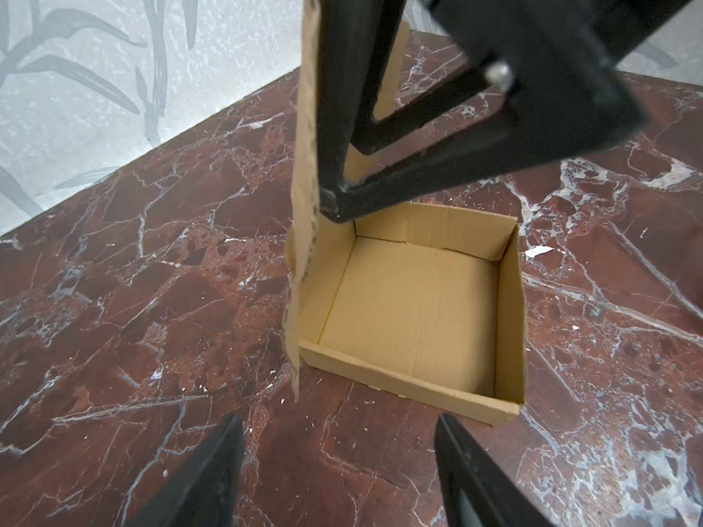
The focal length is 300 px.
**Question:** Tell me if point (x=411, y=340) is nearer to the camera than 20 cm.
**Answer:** Nope.

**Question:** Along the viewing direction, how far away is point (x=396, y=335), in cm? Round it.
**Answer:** 27 cm.

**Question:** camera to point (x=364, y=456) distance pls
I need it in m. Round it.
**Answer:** 0.22 m.

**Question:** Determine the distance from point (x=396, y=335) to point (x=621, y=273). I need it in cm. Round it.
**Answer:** 22 cm.

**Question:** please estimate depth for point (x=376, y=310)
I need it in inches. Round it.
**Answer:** 11 in.

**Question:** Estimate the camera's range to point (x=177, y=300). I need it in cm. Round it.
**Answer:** 31 cm.

